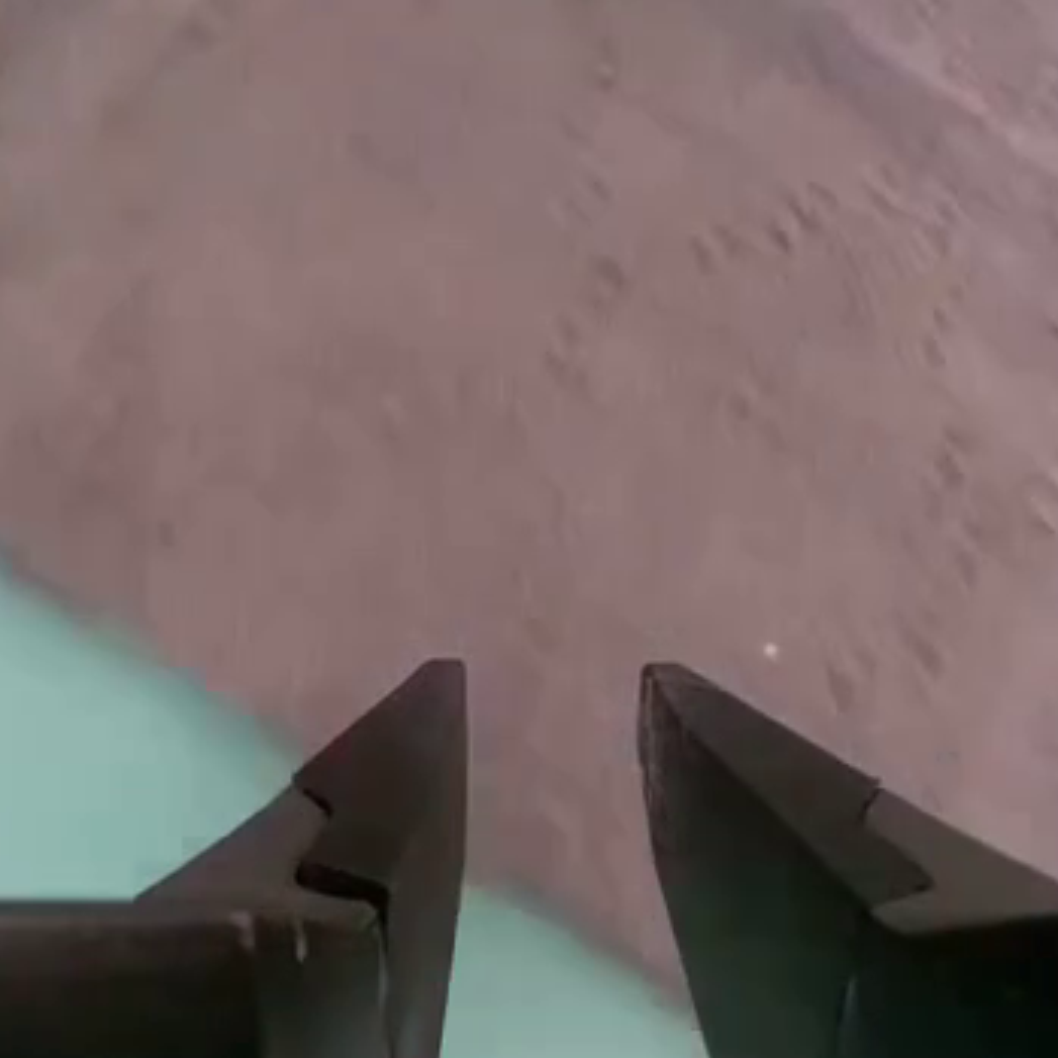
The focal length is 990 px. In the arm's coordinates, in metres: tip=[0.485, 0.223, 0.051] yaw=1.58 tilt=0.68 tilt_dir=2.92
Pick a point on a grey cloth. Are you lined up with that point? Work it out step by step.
Grey cloth: pixel (789, 338)
Spot straight below the gripper: (468, 741)
Gap right in the image ≈ 0.061 m
Gap up in the image ≈ 0.074 m
Image right, in the arm's axes = (cos(yaw), sin(yaw)) = (cos(1.58), sin(1.58)) = (-0.009, 1.000)
Image up, in the arm's axes = (-sin(yaw), cos(yaw)) = (-1.000, -0.009)
Move = gap right × image right + gap up × image up = 0.061 × (-0.009, 1.000) + 0.074 × (-1.000, -0.009) = (-0.075, 0.060) m
Goal = tip + move = (0.485, 0.223) + (-0.075, 0.060) = (0.410, 0.283) m
Distance to move = √((-0.075)² + 0.060²) = 0.096 m
Lined up (within 0.02 m)? 0.096 ≥ 0.02, so no
